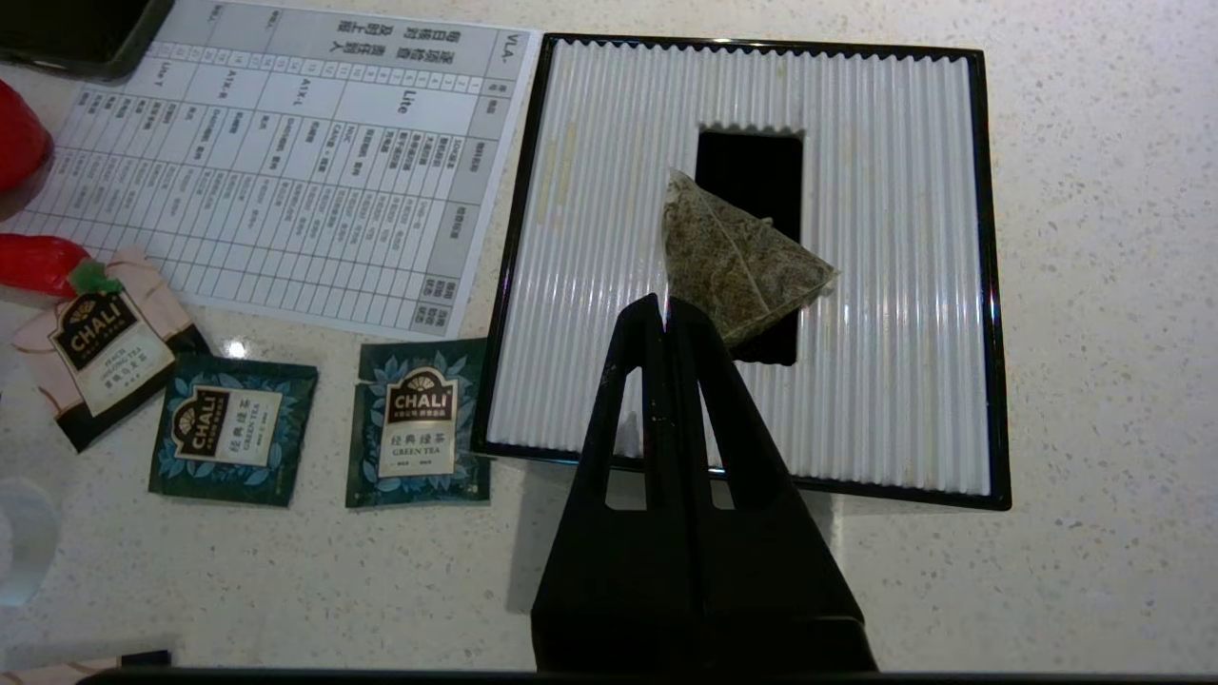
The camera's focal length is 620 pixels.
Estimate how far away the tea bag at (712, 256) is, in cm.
17.5
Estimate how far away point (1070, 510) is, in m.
0.28
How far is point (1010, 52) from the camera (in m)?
0.34
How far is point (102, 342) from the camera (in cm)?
34.2
